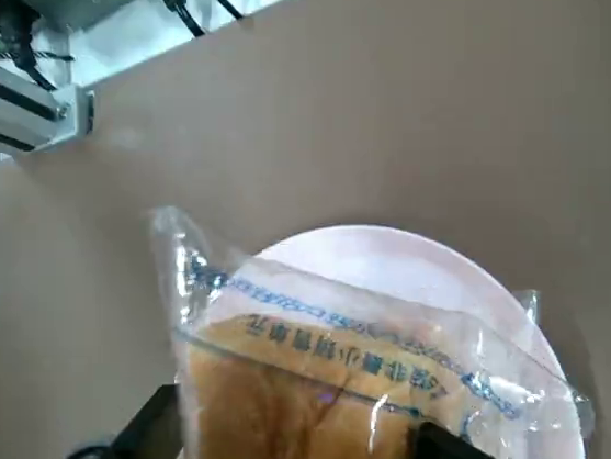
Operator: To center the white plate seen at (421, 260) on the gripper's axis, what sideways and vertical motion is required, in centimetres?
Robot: 4.8 centimetres right, 4.0 centimetres up
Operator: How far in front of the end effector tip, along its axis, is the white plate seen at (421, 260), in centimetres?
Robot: Around 4.3 centimetres
